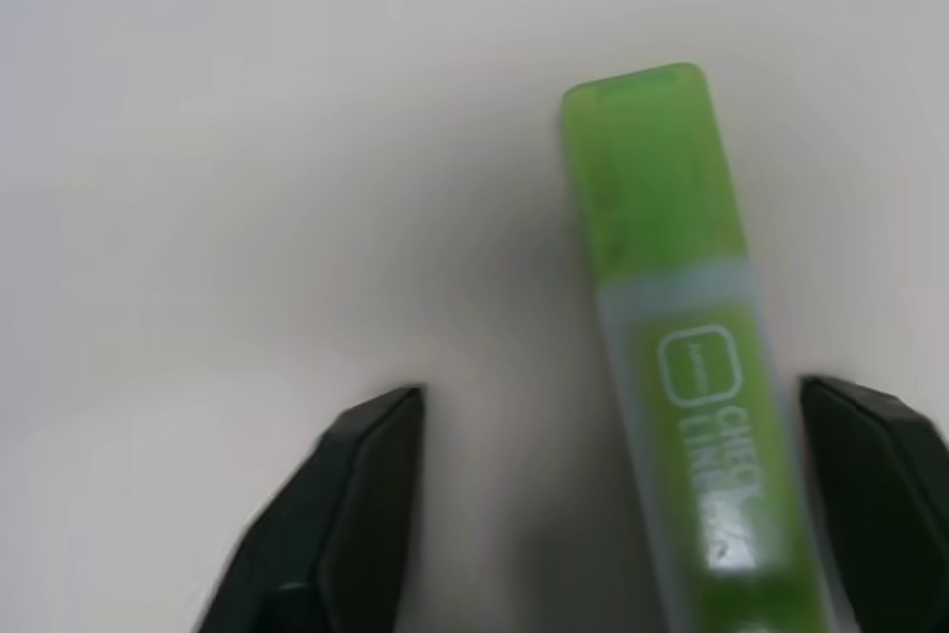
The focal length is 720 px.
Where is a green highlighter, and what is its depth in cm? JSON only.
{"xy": [719, 483], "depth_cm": 10.8}
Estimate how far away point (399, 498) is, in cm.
10.8
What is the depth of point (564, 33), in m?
0.129
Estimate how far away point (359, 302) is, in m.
0.127
